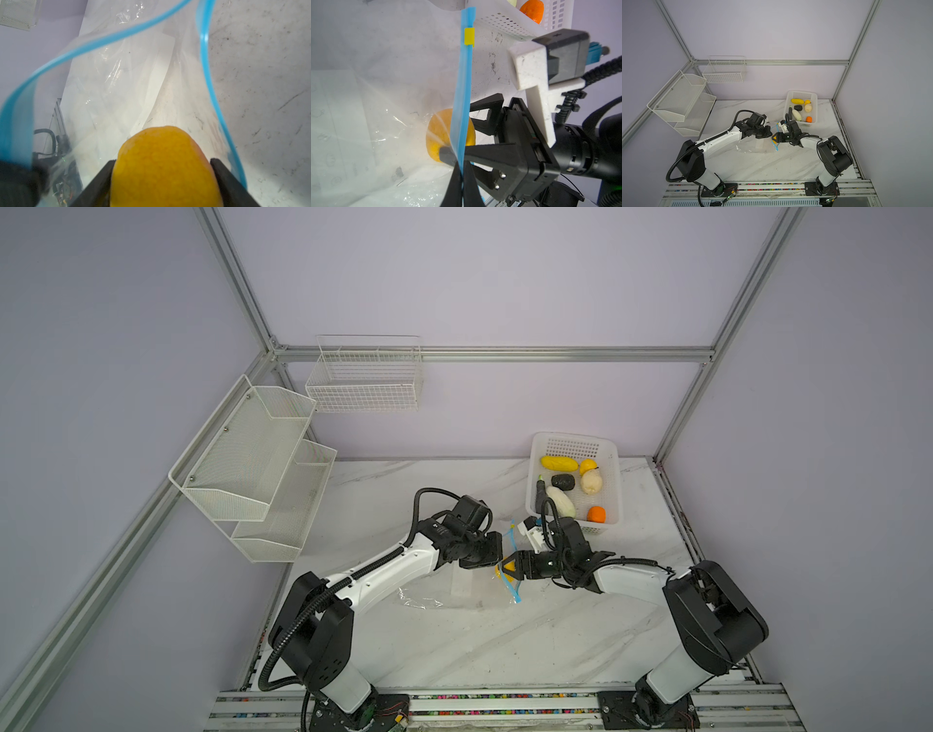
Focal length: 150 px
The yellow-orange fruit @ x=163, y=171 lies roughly 1.2 inches from the fingertips.
